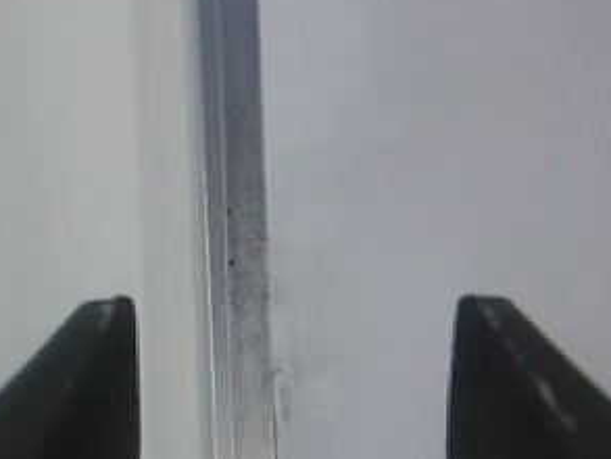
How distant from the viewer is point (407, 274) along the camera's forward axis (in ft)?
0.99

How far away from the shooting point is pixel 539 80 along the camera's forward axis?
299 millimetres

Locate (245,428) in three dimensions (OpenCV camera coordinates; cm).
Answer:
(-1.7, 5.6, 30.2)

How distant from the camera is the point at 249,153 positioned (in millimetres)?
289

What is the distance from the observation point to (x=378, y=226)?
11.76 inches

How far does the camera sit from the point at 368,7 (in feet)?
0.94

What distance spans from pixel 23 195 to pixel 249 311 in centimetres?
7.1

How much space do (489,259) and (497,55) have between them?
0.06 meters

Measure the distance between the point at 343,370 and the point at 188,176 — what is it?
72mm

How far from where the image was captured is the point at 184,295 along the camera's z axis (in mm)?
294

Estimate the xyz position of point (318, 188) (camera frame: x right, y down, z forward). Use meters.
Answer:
(0.004, -0.012, 0.294)

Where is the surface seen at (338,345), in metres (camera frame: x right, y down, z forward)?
(0.010, 0.033, 0.303)

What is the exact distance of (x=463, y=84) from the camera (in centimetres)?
29.6

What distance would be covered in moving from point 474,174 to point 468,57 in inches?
1.34

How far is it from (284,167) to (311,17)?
43mm

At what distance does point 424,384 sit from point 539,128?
82mm

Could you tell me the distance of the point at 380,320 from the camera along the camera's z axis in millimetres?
303

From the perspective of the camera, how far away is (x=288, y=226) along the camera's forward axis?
294mm
